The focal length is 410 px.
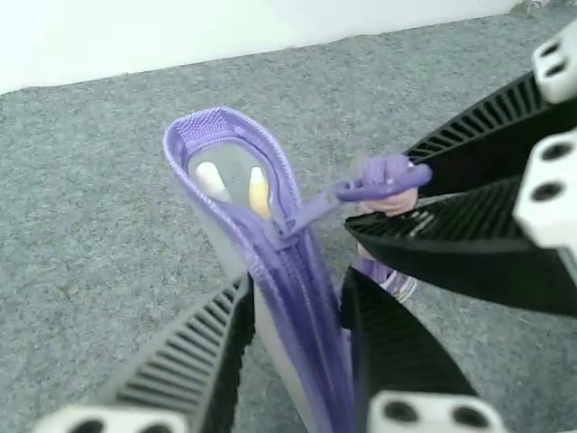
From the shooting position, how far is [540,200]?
80 mm

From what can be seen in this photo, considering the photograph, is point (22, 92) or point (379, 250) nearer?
point (379, 250)

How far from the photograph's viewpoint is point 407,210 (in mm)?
122

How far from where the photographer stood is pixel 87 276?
344mm

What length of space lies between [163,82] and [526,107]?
46.1cm

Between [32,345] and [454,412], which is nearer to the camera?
[454,412]

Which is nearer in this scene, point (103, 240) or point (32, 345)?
point (32, 345)

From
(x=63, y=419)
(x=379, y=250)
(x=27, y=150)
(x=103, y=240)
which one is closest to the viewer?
(x=63, y=419)

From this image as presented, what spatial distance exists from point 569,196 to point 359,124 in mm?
413

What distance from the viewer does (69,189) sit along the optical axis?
39.4 cm

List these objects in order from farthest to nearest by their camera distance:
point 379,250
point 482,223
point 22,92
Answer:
point 22,92, point 379,250, point 482,223

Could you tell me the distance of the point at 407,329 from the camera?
0.101 m

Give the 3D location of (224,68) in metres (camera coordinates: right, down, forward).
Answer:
(-0.079, -0.189, 0.519)

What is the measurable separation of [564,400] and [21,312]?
42.9 centimetres

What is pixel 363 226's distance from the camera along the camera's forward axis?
13.4cm

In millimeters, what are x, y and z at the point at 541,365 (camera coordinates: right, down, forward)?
(204, 119, 327)

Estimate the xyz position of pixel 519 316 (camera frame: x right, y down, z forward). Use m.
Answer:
(0.199, 0.085, 0.349)

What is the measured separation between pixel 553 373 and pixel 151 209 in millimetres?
369

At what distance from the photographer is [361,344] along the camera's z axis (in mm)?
97

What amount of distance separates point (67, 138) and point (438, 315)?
1.330ft

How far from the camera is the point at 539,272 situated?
0.081m

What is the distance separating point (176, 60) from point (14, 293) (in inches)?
12.75

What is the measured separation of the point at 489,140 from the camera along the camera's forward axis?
11.5 cm
